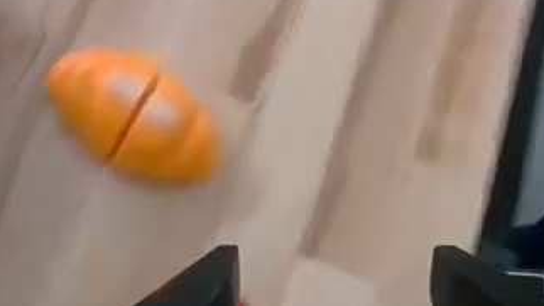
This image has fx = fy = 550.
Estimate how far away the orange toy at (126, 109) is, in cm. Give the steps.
Physical size ≈ 6.9 cm
Endpoints: (71, 54), (197, 180)
Apparent size = √((197 − 71)² + (180 − 54)²) = 178 px
Depth = focal length × physical size ÷ apparent size = 550 × 6.9 ÷ 178 = 21.3 cm
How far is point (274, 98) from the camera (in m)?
0.263
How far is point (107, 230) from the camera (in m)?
0.225
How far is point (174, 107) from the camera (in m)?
0.211
